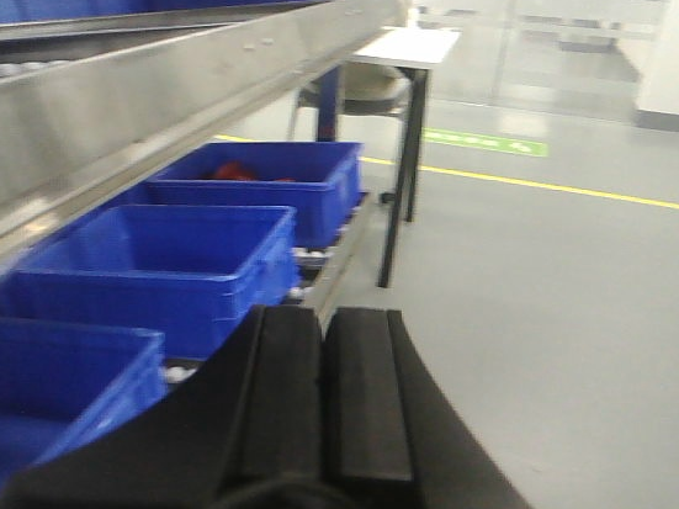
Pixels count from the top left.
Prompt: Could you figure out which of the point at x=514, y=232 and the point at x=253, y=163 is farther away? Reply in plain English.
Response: In this photo, of the point at x=514, y=232 and the point at x=253, y=163, the more distant one is the point at x=514, y=232.

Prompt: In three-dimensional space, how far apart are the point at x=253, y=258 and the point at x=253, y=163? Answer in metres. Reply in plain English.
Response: The vector from the point at x=253, y=258 to the point at x=253, y=163 has a length of 0.68 metres.

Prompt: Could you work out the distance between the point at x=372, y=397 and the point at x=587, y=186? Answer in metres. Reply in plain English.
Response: The vector from the point at x=372, y=397 to the point at x=587, y=186 has a length of 2.87 metres.

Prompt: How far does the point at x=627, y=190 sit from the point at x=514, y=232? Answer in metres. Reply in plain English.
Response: In the real scene, the point at x=514, y=232 and the point at x=627, y=190 are separated by 0.79 metres, point to point.

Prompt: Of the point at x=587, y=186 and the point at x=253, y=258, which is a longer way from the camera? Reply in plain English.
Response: From the camera's viewpoint, the farther of the point at x=587, y=186 and the point at x=253, y=258 is the point at x=587, y=186.

